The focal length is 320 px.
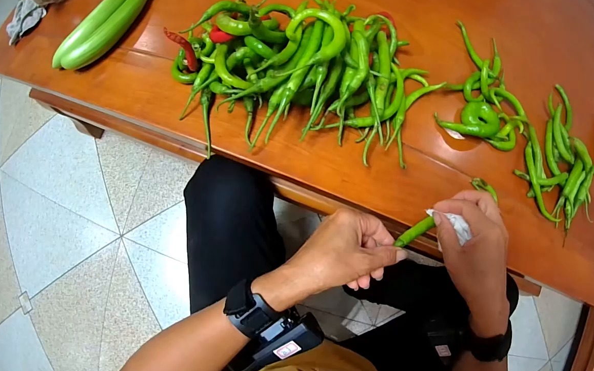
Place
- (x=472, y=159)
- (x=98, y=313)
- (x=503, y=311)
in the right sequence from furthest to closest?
(x=98, y=313) → (x=472, y=159) → (x=503, y=311)

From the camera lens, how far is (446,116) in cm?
35.5

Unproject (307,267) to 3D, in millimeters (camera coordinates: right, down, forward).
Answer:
(9, 69, 260)

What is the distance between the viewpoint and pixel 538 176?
13.16 inches

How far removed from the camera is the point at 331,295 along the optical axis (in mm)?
846

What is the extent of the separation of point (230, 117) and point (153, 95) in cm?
11.0

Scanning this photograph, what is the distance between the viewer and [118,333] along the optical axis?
30.91 inches

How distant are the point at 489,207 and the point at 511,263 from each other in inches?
4.92

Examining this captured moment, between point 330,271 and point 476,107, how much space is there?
269mm

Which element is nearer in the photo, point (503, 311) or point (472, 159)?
point (503, 311)

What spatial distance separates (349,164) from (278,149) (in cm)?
7.8

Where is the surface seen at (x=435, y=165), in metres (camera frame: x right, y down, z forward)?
(0.159, -0.026, 0.341)

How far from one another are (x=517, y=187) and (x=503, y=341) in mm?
209

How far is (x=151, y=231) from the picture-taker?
86.3 cm

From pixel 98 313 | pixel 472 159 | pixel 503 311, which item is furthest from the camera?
pixel 98 313

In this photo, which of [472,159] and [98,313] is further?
[98,313]

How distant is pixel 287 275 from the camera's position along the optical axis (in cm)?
26.0

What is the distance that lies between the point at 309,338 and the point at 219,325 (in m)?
0.085

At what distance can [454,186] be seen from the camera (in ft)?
1.100

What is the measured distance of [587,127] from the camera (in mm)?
391

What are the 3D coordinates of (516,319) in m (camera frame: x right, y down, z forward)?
(0.788, 0.475, 0.867)

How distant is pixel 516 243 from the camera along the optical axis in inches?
13.11
